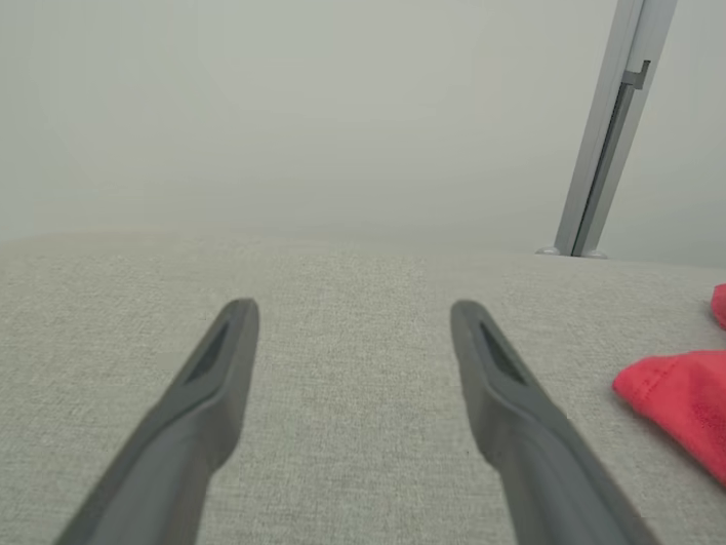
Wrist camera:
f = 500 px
true distance point 537,419 to point 496,205 ... 0.670 m.
camera depth of point 537,419 ... 0.072 m.
farthest of point 129,396 and point 4,505 ... Point 129,396.
front-most of point 446,455, point 558,3 ... Point 446,455.
dist point 129,396 to point 446,455 ... 0.163 m.
Euclidean point 4,505–point 95,36 ... 0.629 m.
range to point 496,205 ... 0.711 m.
